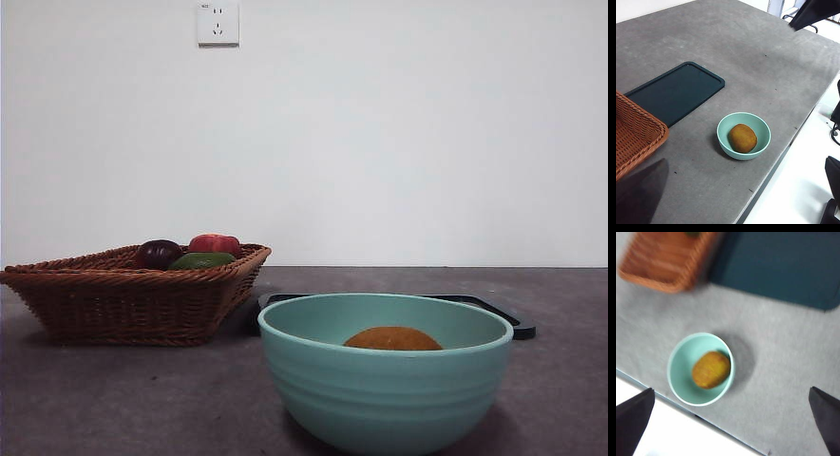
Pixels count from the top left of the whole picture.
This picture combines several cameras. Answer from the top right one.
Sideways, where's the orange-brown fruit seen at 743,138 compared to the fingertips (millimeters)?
Maybe 12 mm left.

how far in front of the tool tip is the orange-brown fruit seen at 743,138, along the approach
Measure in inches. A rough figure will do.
About 12 in, forward only.

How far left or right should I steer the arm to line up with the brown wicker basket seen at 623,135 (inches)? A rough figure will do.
Looks like 11 in left.

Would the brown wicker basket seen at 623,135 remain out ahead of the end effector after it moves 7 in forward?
Yep

